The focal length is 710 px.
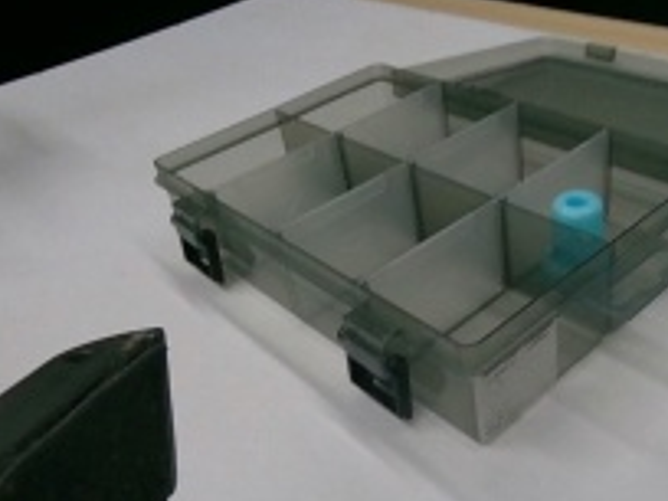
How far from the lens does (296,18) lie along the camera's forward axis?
63.5 centimetres

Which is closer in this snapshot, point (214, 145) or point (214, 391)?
point (214, 391)

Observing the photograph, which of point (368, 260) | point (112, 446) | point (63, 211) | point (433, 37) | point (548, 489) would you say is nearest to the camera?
point (112, 446)

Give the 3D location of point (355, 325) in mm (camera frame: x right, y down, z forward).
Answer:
(7, 23, 218)

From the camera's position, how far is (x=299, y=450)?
0.225m

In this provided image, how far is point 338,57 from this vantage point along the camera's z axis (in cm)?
53.0

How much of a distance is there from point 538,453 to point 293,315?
11.7 centimetres

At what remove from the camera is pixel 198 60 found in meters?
0.588

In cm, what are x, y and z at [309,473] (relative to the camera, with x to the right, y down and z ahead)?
(-0.7, 6.8, 21.7)

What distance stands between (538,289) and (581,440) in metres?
0.065

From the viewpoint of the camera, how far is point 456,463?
206 mm

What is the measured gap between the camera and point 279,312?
0.288 meters

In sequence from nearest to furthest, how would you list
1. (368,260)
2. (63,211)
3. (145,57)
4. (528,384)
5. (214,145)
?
(528,384) < (368,260) < (214,145) < (63,211) < (145,57)

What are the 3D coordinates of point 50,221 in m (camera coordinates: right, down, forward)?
(-0.145, -0.014, 0.400)

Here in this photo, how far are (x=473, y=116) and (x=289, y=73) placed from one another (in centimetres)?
21.6

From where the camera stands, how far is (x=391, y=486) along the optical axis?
205mm

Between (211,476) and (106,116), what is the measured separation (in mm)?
355

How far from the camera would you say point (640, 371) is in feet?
0.717

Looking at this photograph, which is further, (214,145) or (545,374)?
(214,145)

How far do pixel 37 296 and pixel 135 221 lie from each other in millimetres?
63

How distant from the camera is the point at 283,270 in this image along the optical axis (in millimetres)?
263

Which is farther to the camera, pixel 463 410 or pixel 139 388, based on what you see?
pixel 463 410

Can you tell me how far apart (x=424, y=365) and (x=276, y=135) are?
0.181m
